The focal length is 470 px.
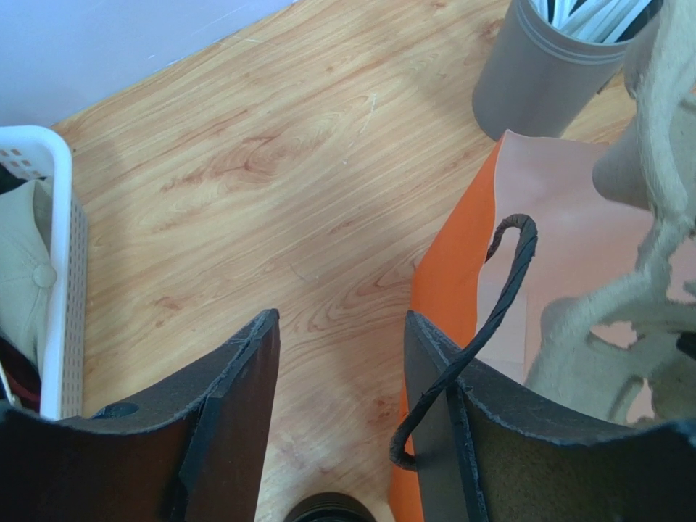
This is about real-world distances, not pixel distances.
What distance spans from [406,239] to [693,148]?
0.991ft

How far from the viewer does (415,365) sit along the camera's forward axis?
12.0 cm

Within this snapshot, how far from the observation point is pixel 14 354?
0.332m

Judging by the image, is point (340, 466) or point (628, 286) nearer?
point (628, 286)

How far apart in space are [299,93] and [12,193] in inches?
11.33

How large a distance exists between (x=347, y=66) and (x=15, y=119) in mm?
345

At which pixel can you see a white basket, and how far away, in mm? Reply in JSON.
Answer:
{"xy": [59, 250], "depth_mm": 352}

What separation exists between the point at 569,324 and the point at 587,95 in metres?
0.364

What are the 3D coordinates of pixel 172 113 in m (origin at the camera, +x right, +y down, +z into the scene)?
(-0.188, -0.158, 0.502)

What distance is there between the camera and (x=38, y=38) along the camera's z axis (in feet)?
1.353

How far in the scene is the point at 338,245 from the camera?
46.5 centimetres

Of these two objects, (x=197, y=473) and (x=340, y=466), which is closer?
(x=197, y=473)

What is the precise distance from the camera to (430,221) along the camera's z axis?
18.62 inches

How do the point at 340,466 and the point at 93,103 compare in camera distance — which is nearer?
the point at 340,466

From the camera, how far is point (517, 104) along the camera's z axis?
0.435 meters

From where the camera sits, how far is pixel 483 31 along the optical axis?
0.529 m

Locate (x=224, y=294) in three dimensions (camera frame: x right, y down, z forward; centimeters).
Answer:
(-11.9, 3.3, 45.2)

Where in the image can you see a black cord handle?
(506, 299)

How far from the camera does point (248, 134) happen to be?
0.496 m
